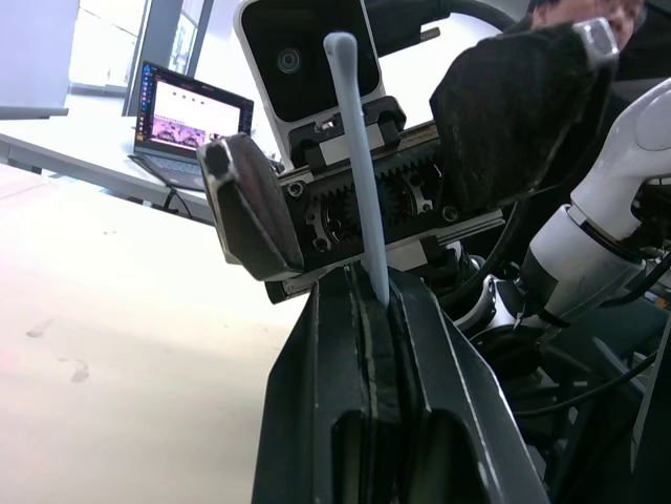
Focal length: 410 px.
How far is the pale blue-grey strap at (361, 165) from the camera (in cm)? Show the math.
Real size ≈ 4.6 cm
Edge pixels: (337, 32), (387, 304)
Size in pixels = √((387 - 337)² + (304 - 32)²) = 277 px
Depth = focal length · real size / size in pixels = 410 · 4.6 / 277 = 6.8 cm
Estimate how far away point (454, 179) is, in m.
0.110
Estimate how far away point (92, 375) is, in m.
0.273
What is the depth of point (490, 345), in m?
0.299
